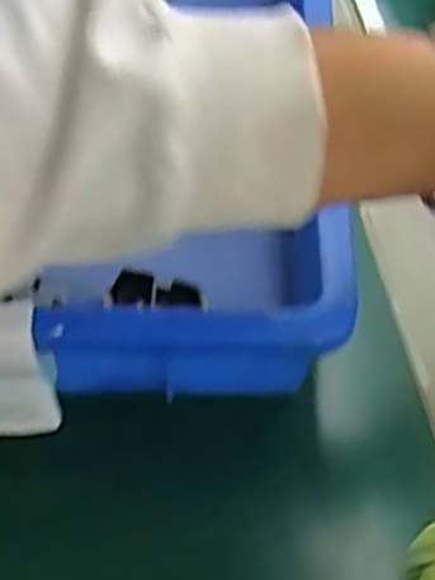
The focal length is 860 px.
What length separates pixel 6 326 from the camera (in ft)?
1.08

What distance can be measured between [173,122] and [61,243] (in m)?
0.05

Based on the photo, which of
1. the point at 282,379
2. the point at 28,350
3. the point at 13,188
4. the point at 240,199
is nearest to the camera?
the point at 13,188

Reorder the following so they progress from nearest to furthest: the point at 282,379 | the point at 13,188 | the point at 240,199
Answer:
the point at 13,188 → the point at 240,199 → the point at 282,379

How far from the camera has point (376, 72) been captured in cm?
27.0

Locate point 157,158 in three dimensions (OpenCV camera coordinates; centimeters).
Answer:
(-1.7, -3.8, 26.2)

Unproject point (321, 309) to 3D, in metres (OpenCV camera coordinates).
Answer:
(0.041, 0.008, 0.340)

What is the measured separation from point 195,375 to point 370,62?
158 millimetres

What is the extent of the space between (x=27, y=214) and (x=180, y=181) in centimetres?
4.7

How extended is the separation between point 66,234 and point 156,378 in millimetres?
117

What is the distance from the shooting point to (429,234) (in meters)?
0.47

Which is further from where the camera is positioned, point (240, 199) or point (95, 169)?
point (240, 199)

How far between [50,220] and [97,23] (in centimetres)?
5.8

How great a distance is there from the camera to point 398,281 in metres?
0.49

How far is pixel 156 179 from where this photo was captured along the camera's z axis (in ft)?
0.88

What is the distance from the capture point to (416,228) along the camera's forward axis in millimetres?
469

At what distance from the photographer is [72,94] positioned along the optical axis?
0.822 feet

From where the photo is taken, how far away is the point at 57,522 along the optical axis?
0.47 m

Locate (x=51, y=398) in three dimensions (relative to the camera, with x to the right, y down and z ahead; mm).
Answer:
(-68, 45, 355)

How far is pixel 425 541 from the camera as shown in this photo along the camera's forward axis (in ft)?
0.71

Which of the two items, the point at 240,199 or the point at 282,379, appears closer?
the point at 240,199

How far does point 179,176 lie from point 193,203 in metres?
0.01
